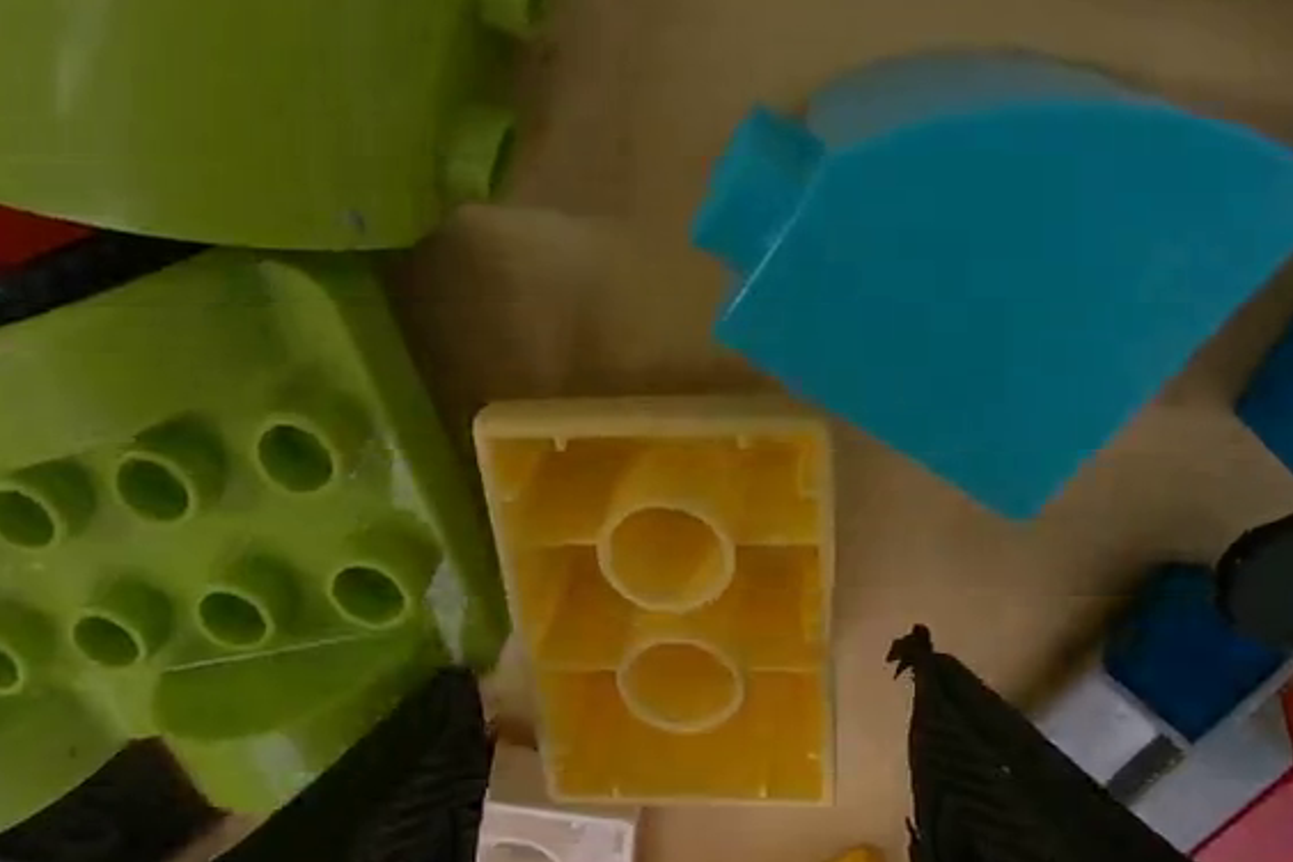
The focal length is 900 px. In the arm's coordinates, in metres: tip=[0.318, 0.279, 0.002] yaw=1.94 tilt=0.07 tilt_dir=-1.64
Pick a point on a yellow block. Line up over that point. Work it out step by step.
Yellow block: pixel (798, 679)
Spot straight below the gripper: (698, 709)
Gap right in the picture ~ 0.010 m
Gap up in the picture ~ 0.003 m
Picture right, in the arm's axes = (cos(yaw), sin(yaw)) = (cos(1.94), sin(1.94)) = (-0.361, 0.933)
Picture up, in the arm's axes = (-sin(yaw), cos(yaw)) = (-0.933, -0.361)
Move = gap right * picture right + gap up * picture up = 0.010 * (-0.361, 0.933) + 0.003 * (-0.933, -0.361) = (-0.006, 0.008) m
New position = tip + move = (0.318, 0.279) + (-0.006, 0.008) = (0.312, 0.287) m
Length of the move = sqrt((-0.006)**2 + 0.008**2) = 0.010 m
Lined up before moving (within 0.02 m)? 0.010 < 0.02, so yes
